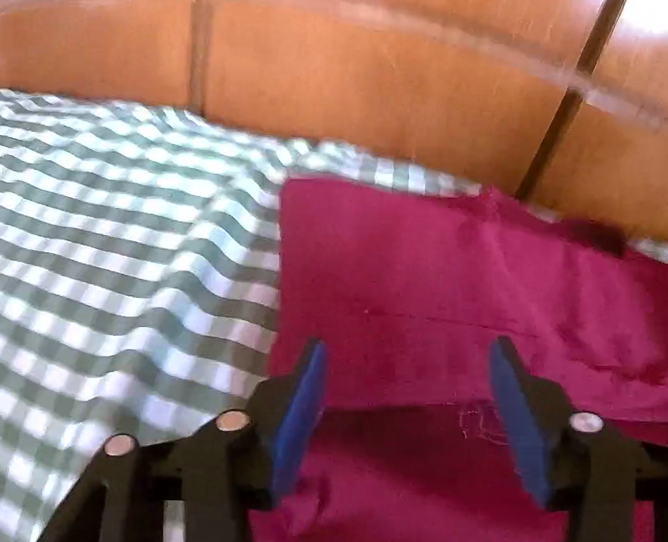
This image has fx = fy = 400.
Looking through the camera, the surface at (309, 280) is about 21.7 cm away.
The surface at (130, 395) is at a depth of 16.6 cm.
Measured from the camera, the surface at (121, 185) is 28.7 cm away.
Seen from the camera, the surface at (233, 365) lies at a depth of 20.2 cm.
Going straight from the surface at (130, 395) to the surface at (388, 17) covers 35.4 cm.
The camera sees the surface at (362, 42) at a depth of 33.1 cm.
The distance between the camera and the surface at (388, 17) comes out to 31.0 cm.
